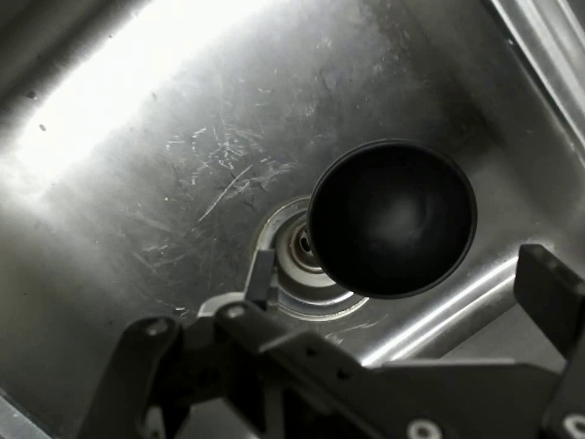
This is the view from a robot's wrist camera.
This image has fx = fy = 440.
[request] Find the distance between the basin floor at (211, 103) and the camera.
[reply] Approximately 35.1cm.
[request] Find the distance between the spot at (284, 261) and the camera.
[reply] Approximately 39.5cm.
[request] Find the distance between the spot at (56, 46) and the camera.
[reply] Approximately 33.2cm.
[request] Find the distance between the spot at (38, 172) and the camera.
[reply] Approximately 36.4cm.
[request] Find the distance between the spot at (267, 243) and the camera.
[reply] Approximately 38.6cm.
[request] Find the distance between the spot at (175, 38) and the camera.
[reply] Approximately 33.6cm.
